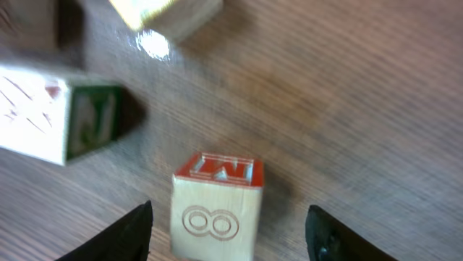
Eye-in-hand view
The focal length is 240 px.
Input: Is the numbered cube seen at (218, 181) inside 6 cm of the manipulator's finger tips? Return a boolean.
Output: True
